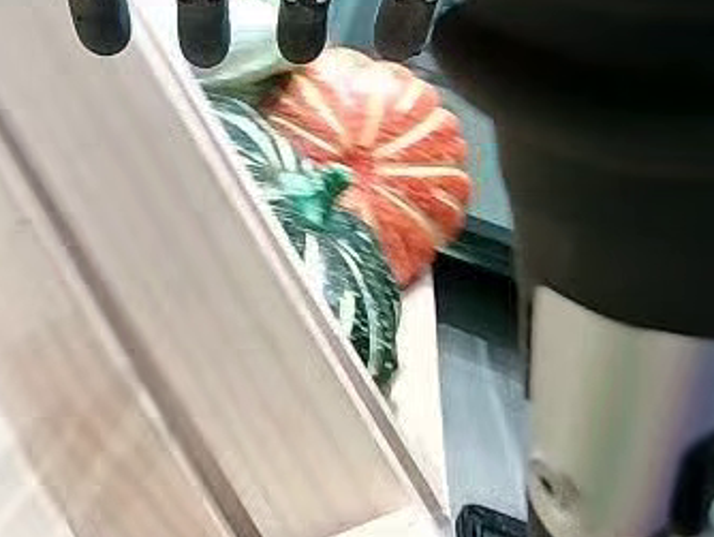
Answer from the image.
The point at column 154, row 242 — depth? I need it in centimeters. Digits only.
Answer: 26.0
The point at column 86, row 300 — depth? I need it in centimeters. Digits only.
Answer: 26.3
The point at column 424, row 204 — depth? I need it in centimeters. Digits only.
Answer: 56.4
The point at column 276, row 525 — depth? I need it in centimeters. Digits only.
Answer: 27.7
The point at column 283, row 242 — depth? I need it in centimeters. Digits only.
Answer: 26.0
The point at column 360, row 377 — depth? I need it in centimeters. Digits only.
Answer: 26.7
